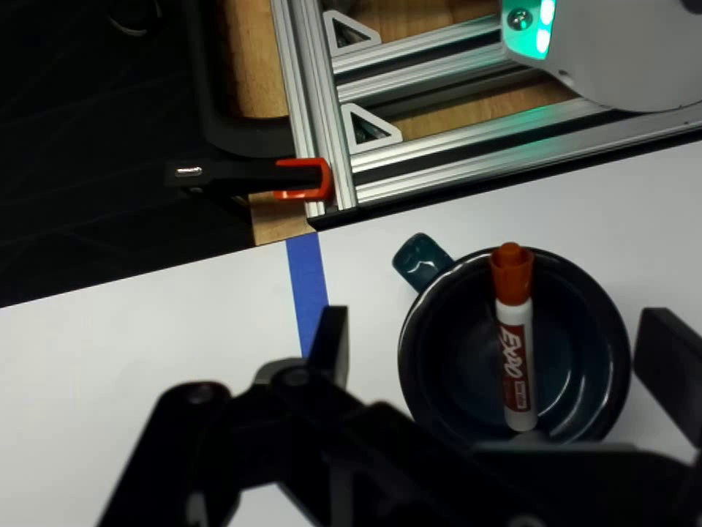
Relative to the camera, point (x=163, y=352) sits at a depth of 381 millimeters.
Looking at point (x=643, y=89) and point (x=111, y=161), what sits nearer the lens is point (x=643, y=89).
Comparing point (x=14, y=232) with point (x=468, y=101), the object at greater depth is point (x=14, y=232).
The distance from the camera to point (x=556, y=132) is 340 millimeters.
